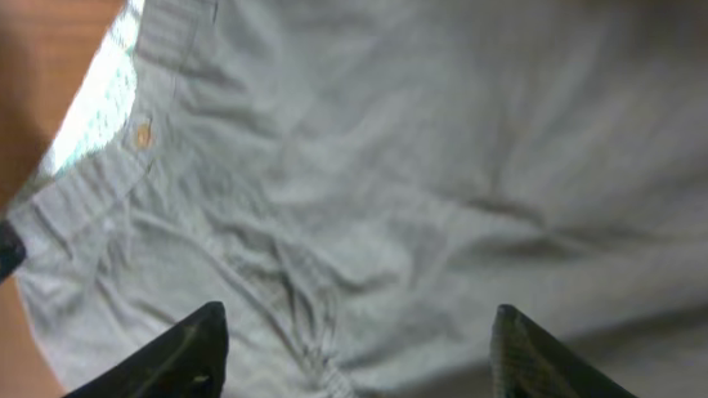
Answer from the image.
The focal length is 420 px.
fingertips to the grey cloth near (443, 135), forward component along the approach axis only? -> approx. 132 mm
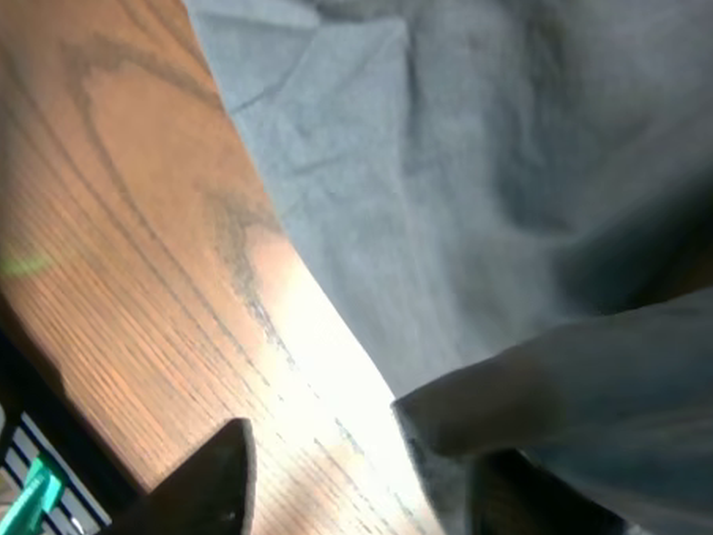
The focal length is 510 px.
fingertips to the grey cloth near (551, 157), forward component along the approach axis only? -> approx. 74 mm
